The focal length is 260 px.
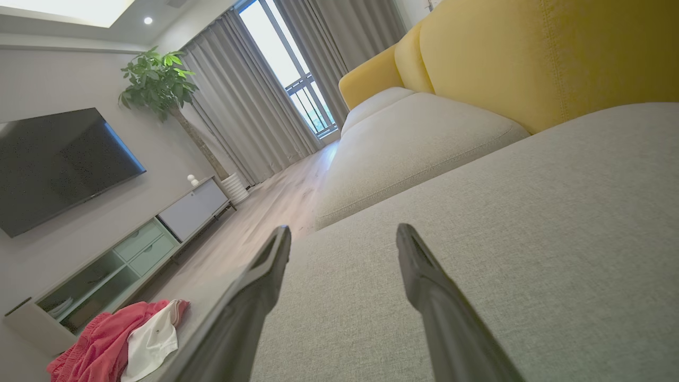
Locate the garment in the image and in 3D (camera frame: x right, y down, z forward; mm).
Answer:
(114, 345), at (-354, 209, 394)

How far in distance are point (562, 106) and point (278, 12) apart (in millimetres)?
3806

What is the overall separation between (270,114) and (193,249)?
215.4 cm

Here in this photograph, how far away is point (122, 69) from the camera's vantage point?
275.5 centimetres

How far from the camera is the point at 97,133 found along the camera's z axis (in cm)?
228.3

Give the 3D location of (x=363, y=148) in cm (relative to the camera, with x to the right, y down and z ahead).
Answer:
(8.4, -22.4, 92.1)

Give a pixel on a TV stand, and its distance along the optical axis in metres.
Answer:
[133,249], 1.951 metres

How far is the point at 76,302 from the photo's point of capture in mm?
1582

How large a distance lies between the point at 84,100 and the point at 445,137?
3.317 metres

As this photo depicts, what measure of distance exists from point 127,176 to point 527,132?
301.5 cm

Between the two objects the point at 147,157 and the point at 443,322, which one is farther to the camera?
the point at 147,157

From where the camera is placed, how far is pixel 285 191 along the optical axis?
8.895ft

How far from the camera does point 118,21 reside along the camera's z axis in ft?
8.730

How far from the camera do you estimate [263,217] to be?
228.8 cm

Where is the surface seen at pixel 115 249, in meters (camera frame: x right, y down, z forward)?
(-1.617, 0.270, 1.841)

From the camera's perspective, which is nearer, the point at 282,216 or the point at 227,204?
the point at 282,216

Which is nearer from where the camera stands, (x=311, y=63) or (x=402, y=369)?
(x=402, y=369)

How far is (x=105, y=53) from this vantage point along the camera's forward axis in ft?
9.096

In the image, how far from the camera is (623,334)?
5.82 inches
